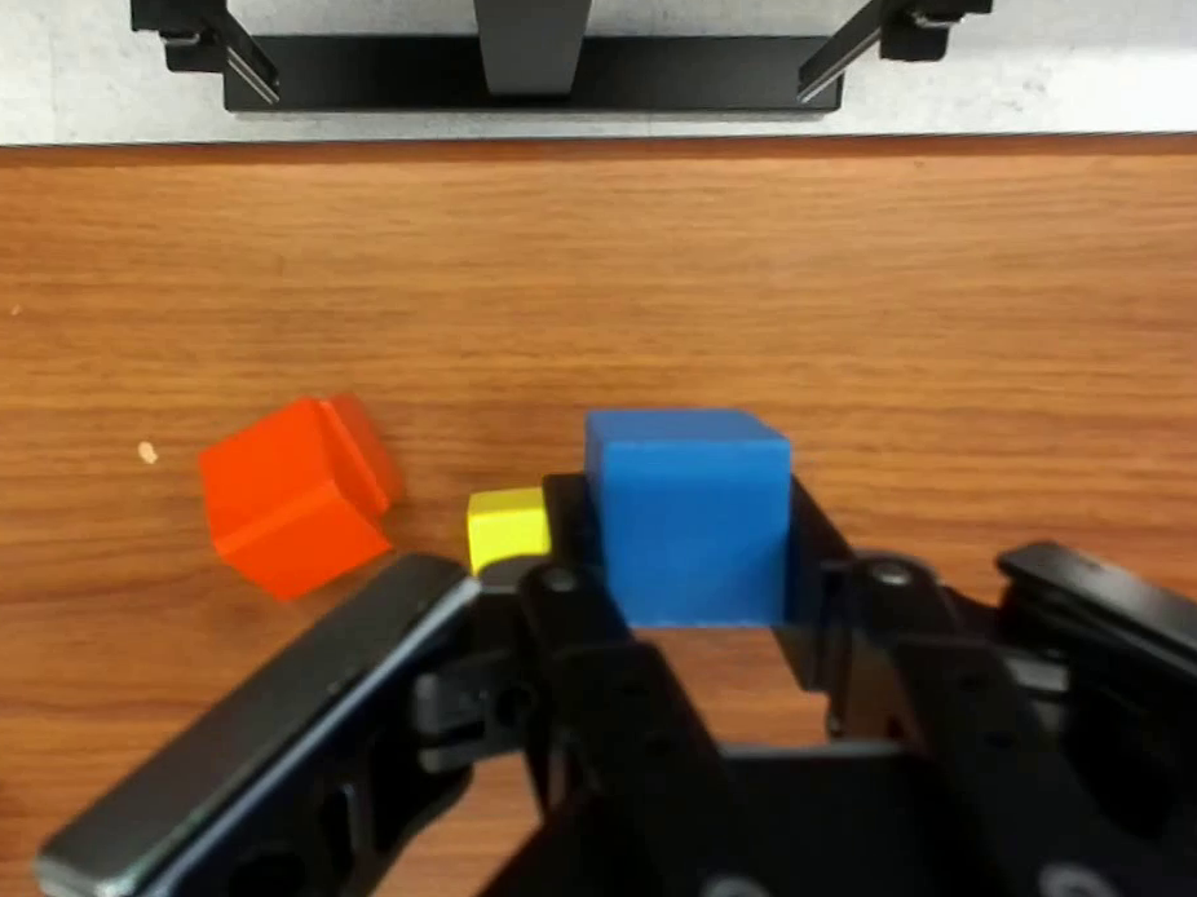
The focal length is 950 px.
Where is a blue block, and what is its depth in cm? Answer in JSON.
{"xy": [690, 521], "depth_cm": 15.3}
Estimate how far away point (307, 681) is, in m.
0.105
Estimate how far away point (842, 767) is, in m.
0.094
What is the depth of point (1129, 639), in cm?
11.4
